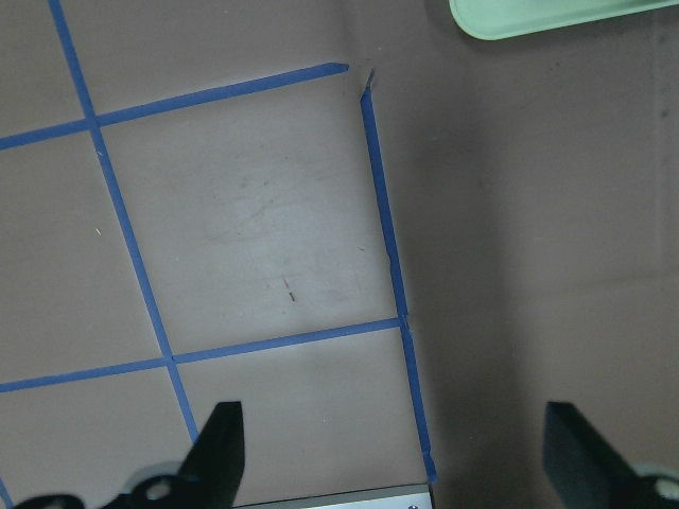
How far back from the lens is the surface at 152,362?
approximately 50.5 centimeters
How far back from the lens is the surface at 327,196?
approximately 44.8 centimeters
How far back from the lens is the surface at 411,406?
approximately 50.9 centimeters
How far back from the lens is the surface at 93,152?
approximately 44.4 centimeters
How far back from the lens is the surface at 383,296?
approximately 47.4 centimeters
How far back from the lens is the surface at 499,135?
approximately 42.8 centimeters
